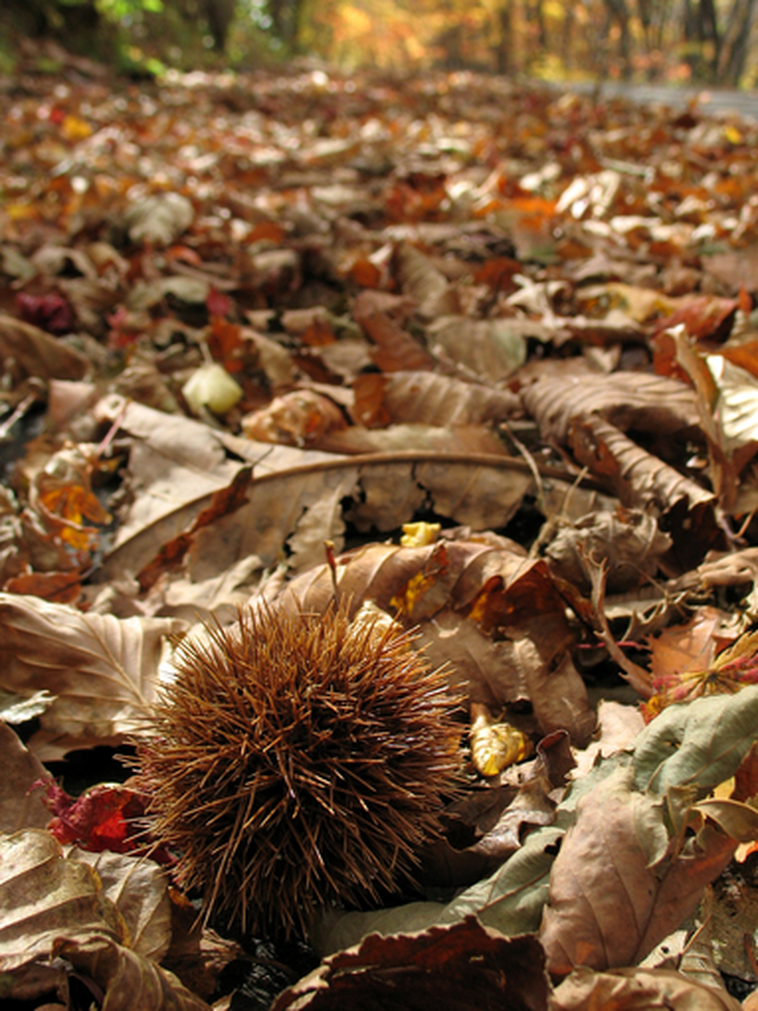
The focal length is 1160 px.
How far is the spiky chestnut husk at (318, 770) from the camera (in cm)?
19.5
